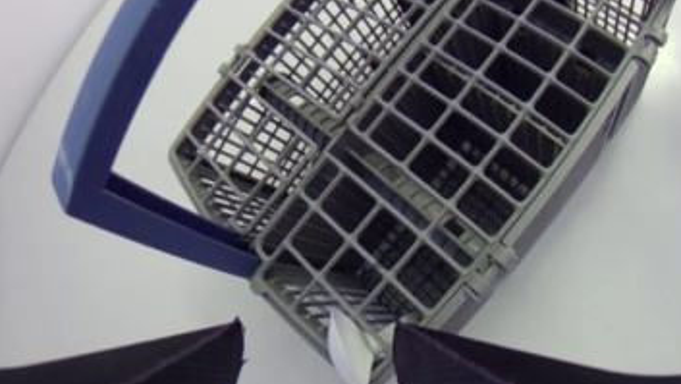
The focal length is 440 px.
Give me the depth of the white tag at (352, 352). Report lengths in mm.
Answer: Approx. 138 mm
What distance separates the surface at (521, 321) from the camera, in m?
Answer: Approx. 0.225 m
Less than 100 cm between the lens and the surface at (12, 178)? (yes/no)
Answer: Yes
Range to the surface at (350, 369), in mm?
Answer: Approx. 135 mm
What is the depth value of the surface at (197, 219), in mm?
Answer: Approx. 143 mm
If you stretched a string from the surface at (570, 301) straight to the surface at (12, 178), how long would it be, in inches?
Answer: Approx. 28.7 in
